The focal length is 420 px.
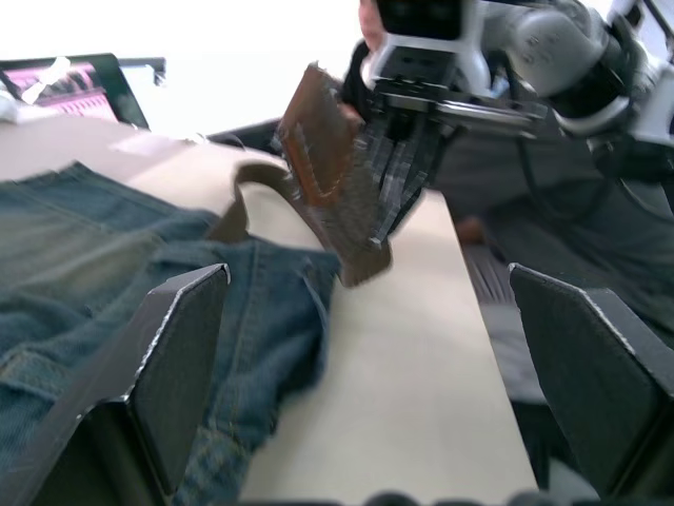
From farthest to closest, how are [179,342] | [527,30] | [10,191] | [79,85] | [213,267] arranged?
[79,85] > [10,191] > [527,30] > [213,267] > [179,342]

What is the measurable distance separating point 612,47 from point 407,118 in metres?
0.168

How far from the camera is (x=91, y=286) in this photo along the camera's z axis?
28.4 cm

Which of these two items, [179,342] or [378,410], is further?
[378,410]

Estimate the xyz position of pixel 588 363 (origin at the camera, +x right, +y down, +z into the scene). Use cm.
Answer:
(4.4, 1.9, 7.2)

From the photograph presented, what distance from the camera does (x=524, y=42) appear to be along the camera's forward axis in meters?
0.283

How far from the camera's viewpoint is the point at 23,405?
178 millimetres

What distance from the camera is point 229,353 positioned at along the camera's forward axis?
0.226 m

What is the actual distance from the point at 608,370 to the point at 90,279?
0.314m

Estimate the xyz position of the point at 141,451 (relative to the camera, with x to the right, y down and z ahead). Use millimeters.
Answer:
(-29, 30, 61)

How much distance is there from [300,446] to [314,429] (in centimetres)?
1.3

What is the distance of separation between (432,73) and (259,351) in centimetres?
17.9

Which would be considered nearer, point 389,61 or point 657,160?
point 389,61

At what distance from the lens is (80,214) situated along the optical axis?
382 millimetres

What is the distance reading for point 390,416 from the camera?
0.233 metres

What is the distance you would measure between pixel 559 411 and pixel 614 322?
0.024 meters

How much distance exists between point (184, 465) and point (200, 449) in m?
0.119

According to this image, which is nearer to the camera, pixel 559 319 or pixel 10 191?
pixel 559 319

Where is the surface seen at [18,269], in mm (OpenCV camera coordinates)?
(-229, 13, 294)

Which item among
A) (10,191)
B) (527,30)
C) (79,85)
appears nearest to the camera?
(527,30)

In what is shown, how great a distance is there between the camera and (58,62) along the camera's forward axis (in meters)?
0.810

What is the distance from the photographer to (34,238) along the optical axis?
1.096ft

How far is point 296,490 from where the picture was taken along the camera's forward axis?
187 mm
